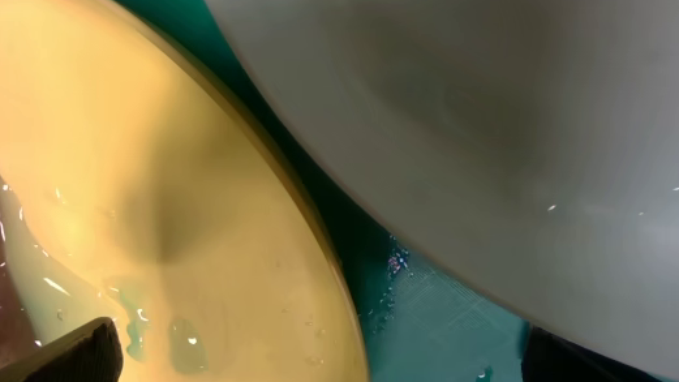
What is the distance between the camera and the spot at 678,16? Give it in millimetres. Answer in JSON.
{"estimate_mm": 70}

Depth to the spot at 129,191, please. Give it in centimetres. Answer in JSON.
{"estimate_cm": 10}

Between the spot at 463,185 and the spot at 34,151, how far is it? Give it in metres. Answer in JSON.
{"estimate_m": 0.11}

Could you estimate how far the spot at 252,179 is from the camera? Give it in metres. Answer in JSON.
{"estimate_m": 0.10}

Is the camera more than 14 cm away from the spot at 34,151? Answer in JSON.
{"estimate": false}

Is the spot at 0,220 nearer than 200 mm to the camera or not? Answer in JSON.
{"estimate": true}

